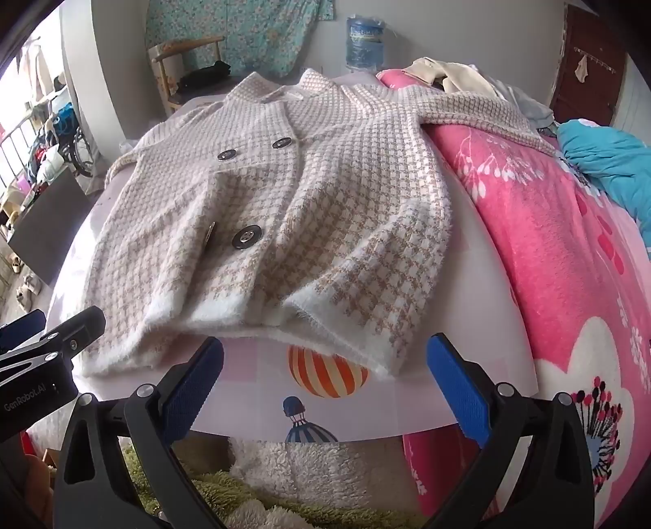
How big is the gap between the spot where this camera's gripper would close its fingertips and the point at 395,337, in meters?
0.056

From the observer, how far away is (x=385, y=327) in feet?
0.524

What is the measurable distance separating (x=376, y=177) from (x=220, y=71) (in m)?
1.349

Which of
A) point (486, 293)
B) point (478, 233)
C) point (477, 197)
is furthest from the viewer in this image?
point (477, 197)

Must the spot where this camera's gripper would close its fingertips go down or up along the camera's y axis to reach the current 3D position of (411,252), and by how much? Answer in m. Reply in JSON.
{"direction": "up", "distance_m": 0.050}

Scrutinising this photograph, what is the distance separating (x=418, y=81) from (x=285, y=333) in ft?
2.124

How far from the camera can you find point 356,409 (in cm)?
15.3

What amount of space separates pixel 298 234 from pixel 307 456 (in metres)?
0.171

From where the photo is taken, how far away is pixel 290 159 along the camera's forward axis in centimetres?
28.1

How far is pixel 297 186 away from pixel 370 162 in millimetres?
96

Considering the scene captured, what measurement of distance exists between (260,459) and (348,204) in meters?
0.238

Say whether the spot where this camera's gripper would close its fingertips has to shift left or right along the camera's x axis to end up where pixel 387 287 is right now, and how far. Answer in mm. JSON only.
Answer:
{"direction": "right", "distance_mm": 45}

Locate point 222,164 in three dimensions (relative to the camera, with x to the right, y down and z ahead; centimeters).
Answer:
(-13.2, -13.8, 28.9)

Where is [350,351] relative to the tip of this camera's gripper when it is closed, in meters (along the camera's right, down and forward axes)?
(0.017, 0.018, 0.031)

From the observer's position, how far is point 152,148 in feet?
1.141

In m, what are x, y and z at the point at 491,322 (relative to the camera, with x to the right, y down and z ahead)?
(0.139, 0.044, 0.170)

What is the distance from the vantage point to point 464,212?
0.237 metres

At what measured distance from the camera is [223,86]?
920mm

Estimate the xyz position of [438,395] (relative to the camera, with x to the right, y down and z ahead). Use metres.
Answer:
(0.083, 0.090, 0.149)

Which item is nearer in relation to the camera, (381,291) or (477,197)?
(381,291)

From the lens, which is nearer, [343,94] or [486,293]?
[486,293]

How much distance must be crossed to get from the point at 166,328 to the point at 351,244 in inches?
6.46

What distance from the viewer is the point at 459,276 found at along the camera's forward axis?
195mm

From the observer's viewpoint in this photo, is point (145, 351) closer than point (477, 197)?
Yes

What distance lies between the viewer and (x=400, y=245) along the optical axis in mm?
190

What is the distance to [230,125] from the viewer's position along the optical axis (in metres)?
0.387

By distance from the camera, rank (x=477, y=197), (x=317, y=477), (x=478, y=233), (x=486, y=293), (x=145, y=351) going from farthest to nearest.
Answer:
(x=477, y=197)
(x=478, y=233)
(x=486, y=293)
(x=145, y=351)
(x=317, y=477)
